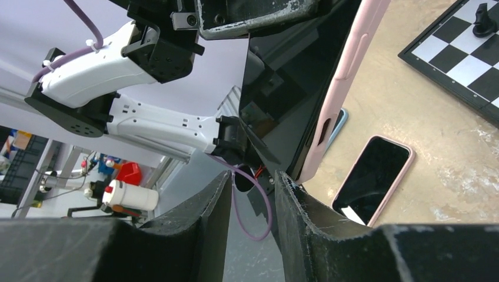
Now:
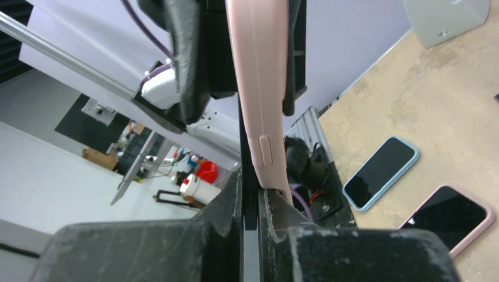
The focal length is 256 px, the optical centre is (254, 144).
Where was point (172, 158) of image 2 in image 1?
[80, 169]
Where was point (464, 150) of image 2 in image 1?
[382, 103]
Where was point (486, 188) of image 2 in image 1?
[404, 132]
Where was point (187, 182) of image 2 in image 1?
[110, 190]
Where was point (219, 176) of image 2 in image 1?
[145, 176]
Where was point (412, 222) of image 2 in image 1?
[354, 174]
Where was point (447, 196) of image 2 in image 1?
[377, 145]
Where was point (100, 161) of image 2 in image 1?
out of view
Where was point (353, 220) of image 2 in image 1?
[301, 185]
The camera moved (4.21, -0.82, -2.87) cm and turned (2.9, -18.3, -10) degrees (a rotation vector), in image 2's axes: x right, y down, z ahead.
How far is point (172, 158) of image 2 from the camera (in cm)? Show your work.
In image 1: (80, 169)
Lens distortion: small
Corrected for the turn = (80, 169) rotated by (-2.9, 18.3, 10) degrees = (178, 158)
Disparity in x = 178 - 172 = 6 px, too small to triangulate
Depth by eye ≈ 155.4 cm
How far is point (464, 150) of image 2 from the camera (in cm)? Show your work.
In image 1: (382, 103)
Lens distortion: small
Corrected for the turn = (382, 103) rotated by (-2.9, 18.3, 10) degrees = (513, 144)
Disparity in x = 513 - 464 = 49 px
Pixels from centre = 513 - 254 = 259 px
Depth = (focal length × move right - pixels from centre × move ahead) / disparity = (256 × 4.21 - 259 × (-2.87)) / 49 = (1077.76 - (-743.33)) / 49 = 1821.09 / 49 = 37.2 cm
